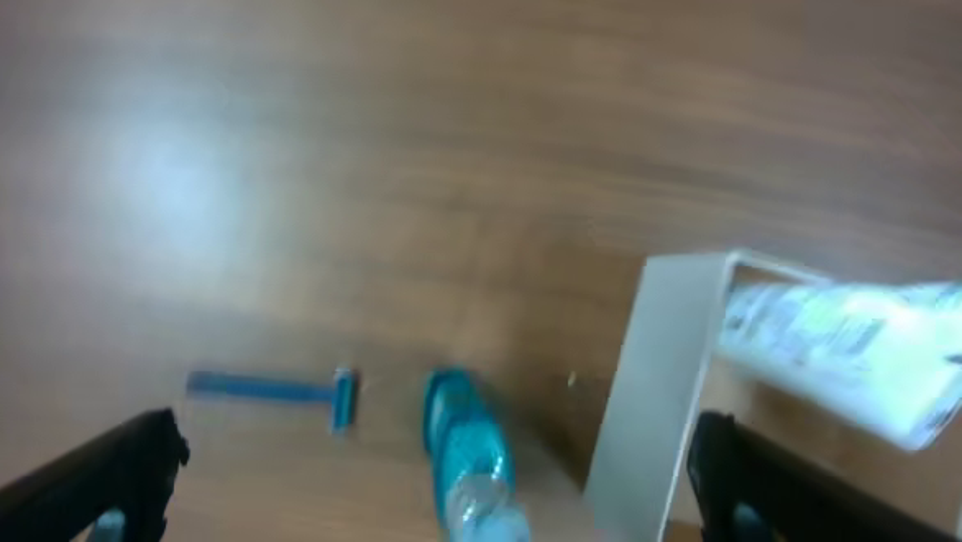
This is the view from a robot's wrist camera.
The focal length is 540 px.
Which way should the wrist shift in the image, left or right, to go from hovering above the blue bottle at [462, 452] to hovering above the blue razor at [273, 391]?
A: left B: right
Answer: A
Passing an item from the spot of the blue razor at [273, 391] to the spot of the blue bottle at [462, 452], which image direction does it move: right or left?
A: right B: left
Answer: A
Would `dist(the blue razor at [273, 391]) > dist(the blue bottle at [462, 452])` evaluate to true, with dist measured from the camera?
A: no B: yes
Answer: B
